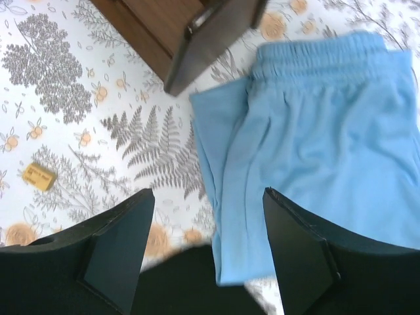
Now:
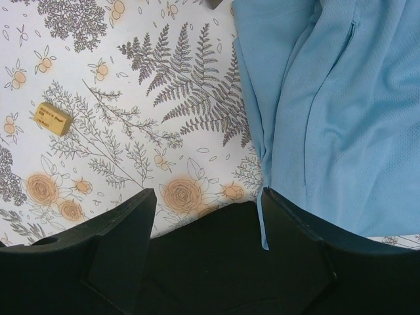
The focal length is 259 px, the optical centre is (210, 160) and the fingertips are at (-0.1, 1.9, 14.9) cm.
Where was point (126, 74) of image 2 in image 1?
[106, 141]
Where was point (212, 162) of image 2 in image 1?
[175, 211]
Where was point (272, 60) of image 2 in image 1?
[219, 135]
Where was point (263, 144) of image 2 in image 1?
[215, 198]
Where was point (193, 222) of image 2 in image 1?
[159, 263]
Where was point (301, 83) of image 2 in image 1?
[240, 154]
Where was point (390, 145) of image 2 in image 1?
[306, 199]
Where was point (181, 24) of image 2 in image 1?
[151, 106]
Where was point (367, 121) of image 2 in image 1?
[289, 181]
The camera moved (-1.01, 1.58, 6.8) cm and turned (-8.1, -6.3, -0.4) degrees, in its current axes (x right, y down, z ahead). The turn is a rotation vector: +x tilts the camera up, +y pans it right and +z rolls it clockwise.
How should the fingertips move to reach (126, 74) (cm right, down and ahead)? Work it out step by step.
Match in image 1: (106, 141)
Lens distortion: small
With the camera's turn undone = (106, 141) rotated by (8.1, 6.3, 0.4) degrees = (136, 104)
Parallax in y = 104 - 74 = 30 px
Pixels from centre = 104 - 160 = -56 px
Depth = (focal length * move down - pixels from centre * move ahead) / parallax = (259 * 1.58 - (-56) * 6.8) / 30 = (409.22 - (-380.8)) / 30 = 790.02 / 30 = 26.3 cm
Right of the camera = (x - centre x) * depth / focal length = (126 - 210) * 26.3 / 259 = -8.5 cm
Down from the camera = (y - centre y) * depth / focal length = (74 - 160) * 26.3 / 259 = -8.7 cm
From the fingertips = (right, down, depth) - fingertips = (-8.5, -8.7, 26.3) - (-0.1, 1.9, 14.9) = (-8.4, -10.6, 11.4) cm
Is that point where the fingertips would close? no
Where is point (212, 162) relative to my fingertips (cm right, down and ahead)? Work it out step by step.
Match in image 1: (175, 211)
Lens distortion: small, but the point shifts too little to triangulate reliably
Depth by eye: about 26.8 cm
Right of the camera = (x - centre x) * depth / focal length = (212 - 210) * 26.8 / 259 = 0.2 cm
Down from the camera = (y - centre y) * depth / focal length = (162 - 160) * 26.8 / 259 = 0.2 cm
From the fingertips = (right, down, depth) - fingertips = (0.2, 0.2, 26.8) - (-0.1, 1.9, 14.9) = (0.3, -1.7, 11.9) cm
Is that point where the fingertips would close? no
